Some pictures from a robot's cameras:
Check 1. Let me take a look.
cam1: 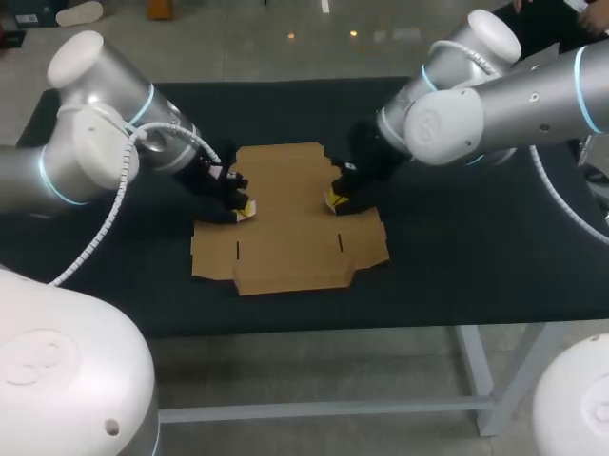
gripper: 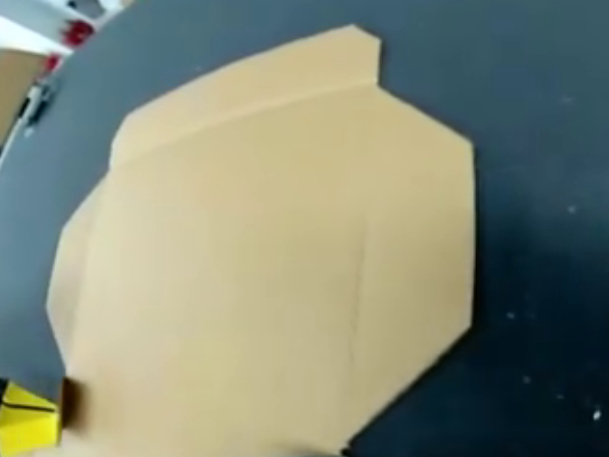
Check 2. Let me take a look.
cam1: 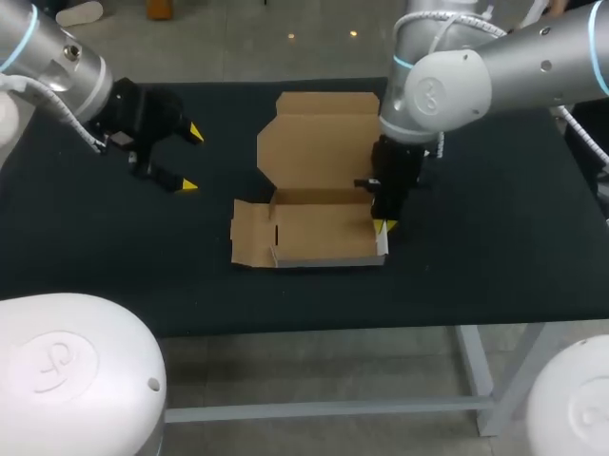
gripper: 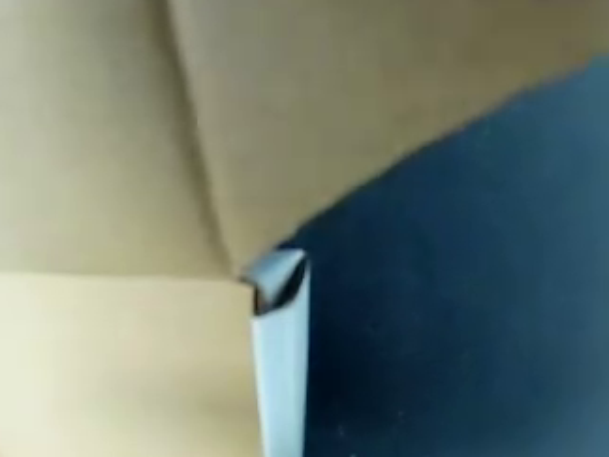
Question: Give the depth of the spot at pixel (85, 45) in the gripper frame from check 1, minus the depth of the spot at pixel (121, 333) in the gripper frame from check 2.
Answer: 0.378 meters

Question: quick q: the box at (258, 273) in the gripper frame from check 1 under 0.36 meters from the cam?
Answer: yes

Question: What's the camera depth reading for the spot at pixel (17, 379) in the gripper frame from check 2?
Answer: ~0.102 meters

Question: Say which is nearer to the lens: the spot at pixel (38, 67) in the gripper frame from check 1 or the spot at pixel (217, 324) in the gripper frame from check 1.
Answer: the spot at pixel (217, 324) in the gripper frame from check 1

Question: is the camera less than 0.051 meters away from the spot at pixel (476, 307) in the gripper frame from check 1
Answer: no

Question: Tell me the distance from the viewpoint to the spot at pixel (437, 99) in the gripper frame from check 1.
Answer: ~0.141 meters

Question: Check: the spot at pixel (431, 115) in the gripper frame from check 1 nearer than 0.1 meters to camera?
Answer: no

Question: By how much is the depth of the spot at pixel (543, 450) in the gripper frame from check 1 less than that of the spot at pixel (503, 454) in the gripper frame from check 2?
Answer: 0.023 meters

